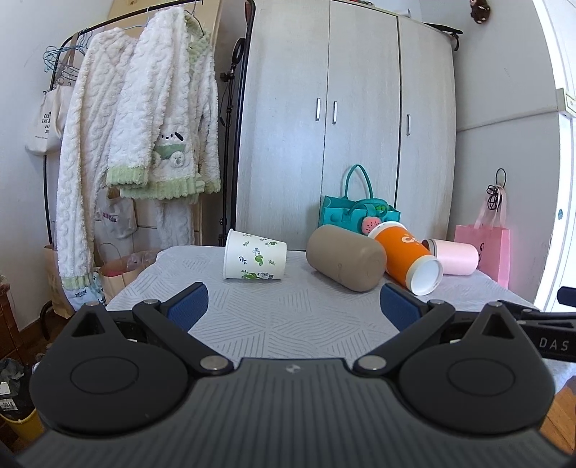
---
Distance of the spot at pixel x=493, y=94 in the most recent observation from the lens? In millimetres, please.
829

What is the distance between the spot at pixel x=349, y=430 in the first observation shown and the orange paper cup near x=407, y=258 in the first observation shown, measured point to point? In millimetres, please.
352

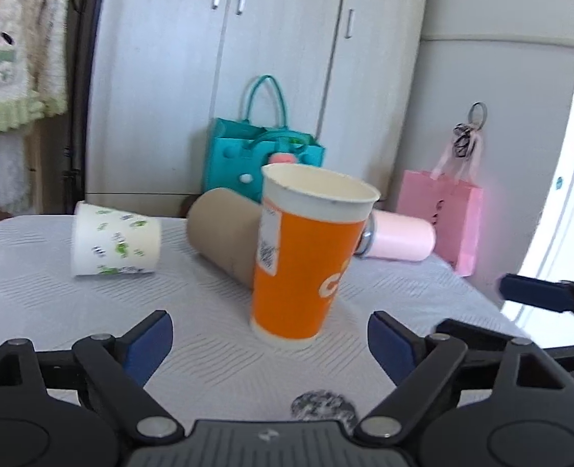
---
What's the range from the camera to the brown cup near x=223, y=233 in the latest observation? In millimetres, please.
361

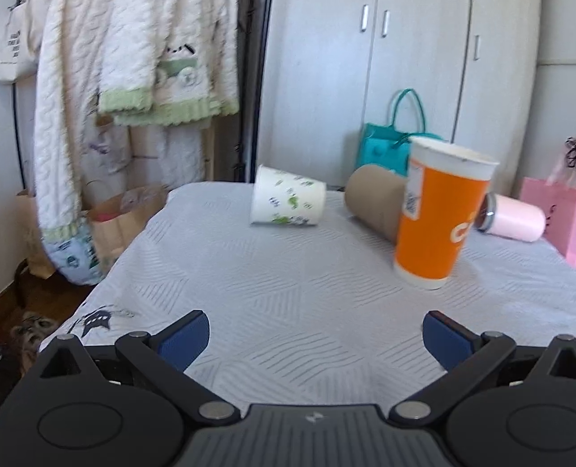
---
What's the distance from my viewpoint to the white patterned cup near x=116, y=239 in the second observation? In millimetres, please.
310

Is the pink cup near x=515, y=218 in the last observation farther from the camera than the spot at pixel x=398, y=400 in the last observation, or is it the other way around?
pink cup near x=515, y=218 in the last observation

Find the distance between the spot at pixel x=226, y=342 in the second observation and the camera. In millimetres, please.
292

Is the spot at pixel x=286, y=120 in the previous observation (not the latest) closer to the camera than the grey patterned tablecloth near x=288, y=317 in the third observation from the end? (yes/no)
no

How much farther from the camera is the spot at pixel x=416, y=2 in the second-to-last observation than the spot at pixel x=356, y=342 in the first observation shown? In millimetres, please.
882

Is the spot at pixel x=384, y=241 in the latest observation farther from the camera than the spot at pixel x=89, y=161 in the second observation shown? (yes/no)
no

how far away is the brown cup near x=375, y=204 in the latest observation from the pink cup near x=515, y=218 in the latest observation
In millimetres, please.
238

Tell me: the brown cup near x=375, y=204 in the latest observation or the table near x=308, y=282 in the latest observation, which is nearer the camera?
table

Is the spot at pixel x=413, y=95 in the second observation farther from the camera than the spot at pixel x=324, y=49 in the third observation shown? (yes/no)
yes

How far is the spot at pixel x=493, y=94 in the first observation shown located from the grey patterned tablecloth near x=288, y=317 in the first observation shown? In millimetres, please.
1248

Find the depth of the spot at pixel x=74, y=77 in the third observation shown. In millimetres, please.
677

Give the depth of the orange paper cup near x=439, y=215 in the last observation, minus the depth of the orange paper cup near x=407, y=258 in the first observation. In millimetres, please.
-89

